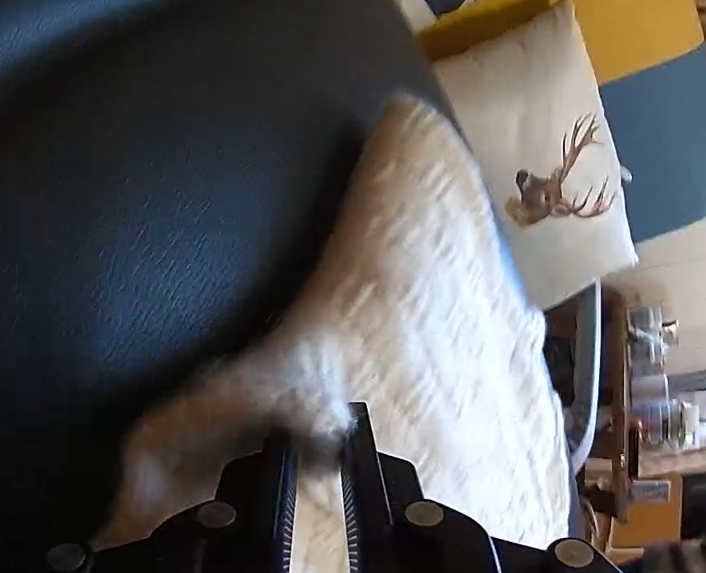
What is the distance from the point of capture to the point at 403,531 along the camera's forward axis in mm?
80

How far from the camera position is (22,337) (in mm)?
78

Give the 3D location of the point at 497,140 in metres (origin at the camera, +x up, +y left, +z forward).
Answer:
(0.207, -0.207, 0.659)

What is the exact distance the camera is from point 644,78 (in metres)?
0.644

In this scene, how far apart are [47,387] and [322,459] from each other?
0.067 m

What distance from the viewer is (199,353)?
11.2cm

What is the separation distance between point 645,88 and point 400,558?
0.834 meters

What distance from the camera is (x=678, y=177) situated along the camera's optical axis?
2.451 feet

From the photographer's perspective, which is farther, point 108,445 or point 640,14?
point 640,14

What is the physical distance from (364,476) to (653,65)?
2.703 ft

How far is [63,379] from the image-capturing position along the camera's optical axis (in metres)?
0.083

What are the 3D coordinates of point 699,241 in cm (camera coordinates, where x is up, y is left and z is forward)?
(12.4, -92.8, 107.2)

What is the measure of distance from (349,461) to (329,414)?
0.017 meters

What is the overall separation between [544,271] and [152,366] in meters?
0.787

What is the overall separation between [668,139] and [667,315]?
0.744 m

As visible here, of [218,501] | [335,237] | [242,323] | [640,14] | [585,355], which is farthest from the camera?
[585,355]

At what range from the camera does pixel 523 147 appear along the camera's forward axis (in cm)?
65.8

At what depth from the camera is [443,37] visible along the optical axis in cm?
64.1

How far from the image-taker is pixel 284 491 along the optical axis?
0.292 ft

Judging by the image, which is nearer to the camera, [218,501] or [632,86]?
[218,501]

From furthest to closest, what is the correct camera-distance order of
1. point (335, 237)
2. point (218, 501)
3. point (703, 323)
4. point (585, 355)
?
point (703, 323)
point (585, 355)
point (335, 237)
point (218, 501)

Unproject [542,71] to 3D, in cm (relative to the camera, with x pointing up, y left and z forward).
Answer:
(29.9, -26.9, 60.4)
